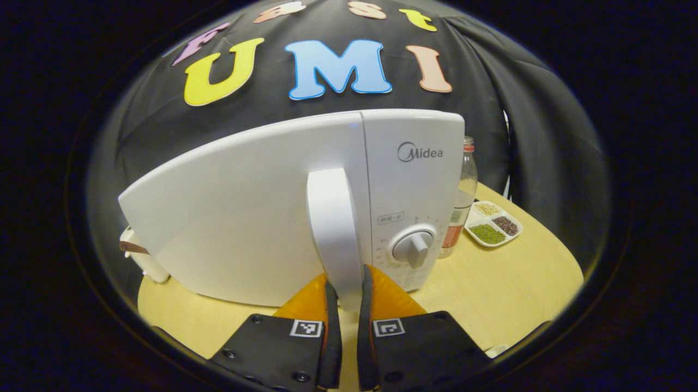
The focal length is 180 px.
Q1. please estimate depth for the control dial at (x=413, y=245)
Options: 131 mm | 62 mm
A1. 131 mm

Q2. Say the depth of the surface at (x=365, y=158).
Options: 52 mm | 101 mm | 27 mm
A2. 101 mm

Q3. nearer the camera? the white microwave at (x=245, y=212) or the surface at (x=365, y=116)
Options: the white microwave at (x=245, y=212) | the surface at (x=365, y=116)
A3. the surface at (x=365, y=116)

Q4. Checking: how far is the surface at (x=487, y=244) from my camera right now?
Options: 259 mm | 183 mm
A4. 259 mm

Q5. What depth would a depth sensor at the camera report for the surface at (x=295, y=227)?
Options: 77 mm | 121 mm
A5. 121 mm

Q6. Find the distance between the surface at (x=431, y=219) and the camera.
Options: 660 mm | 226 mm | 132 mm | 386 mm
A6. 132 mm

